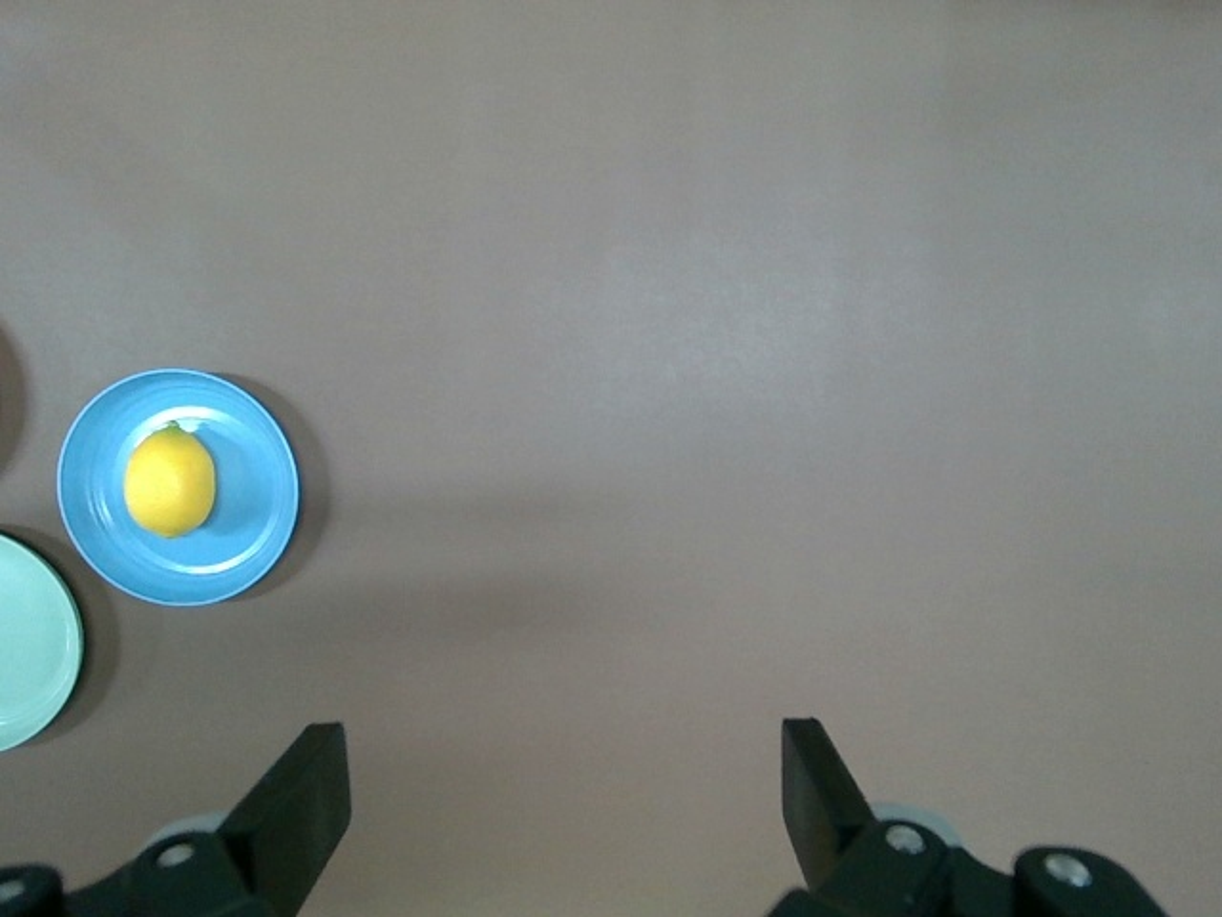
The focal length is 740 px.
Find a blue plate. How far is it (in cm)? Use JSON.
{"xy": [201, 568], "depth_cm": 62.2}
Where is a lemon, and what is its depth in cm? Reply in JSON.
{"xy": [172, 472], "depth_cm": 56.7}
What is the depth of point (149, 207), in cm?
61.0
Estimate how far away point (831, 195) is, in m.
0.618
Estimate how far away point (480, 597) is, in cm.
64.0
